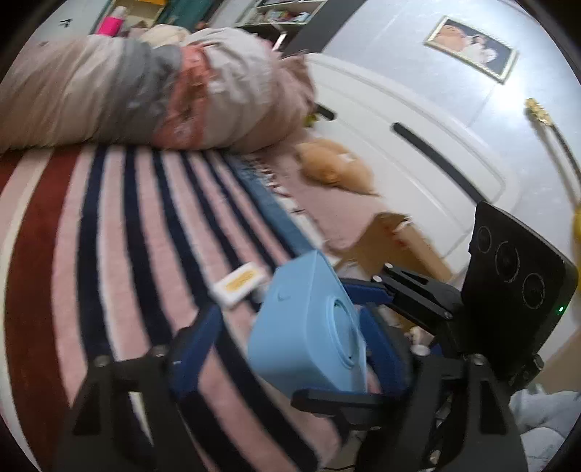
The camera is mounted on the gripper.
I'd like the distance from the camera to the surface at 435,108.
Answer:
about 26.1 in
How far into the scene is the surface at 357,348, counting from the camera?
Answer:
about 4.8 in
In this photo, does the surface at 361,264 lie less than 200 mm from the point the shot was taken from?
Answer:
no
